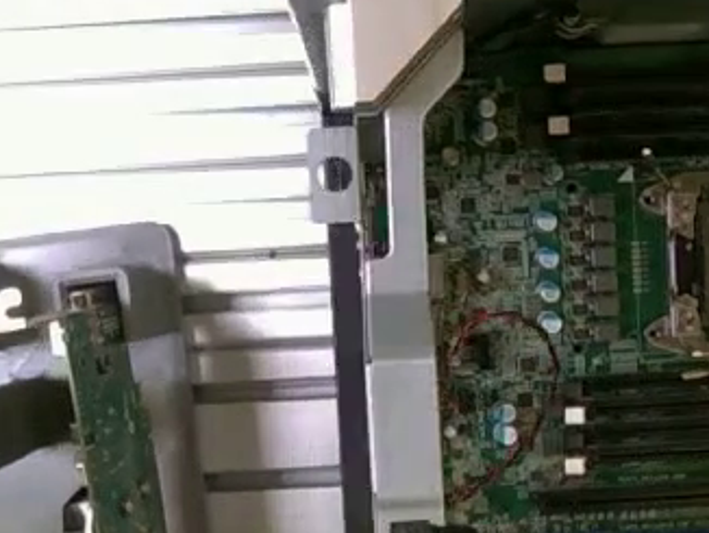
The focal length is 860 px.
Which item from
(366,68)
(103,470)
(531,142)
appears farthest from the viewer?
(531,142)

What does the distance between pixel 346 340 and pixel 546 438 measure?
0.093m

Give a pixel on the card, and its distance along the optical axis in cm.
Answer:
[114,484], 31.0 cm

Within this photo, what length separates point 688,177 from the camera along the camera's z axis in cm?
35.3

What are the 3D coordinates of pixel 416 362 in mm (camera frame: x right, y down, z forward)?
(15, 23, 205)

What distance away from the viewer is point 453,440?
35.5 centimetres

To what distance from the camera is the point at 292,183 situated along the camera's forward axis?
1.230ft

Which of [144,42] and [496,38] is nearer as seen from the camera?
[496,38]

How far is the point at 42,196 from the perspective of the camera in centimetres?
37.9

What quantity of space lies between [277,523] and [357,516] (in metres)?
0.038

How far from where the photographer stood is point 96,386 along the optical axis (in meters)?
0.307

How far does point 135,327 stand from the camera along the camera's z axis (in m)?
0.342

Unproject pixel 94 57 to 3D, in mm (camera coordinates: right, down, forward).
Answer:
(-112, -90, 379)

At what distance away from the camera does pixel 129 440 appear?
331 mm

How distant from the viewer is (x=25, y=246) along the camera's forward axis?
375mm

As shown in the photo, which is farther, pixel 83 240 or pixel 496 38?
pixel 83 240

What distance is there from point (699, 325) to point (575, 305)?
5.2 centimetres

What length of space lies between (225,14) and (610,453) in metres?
0.248
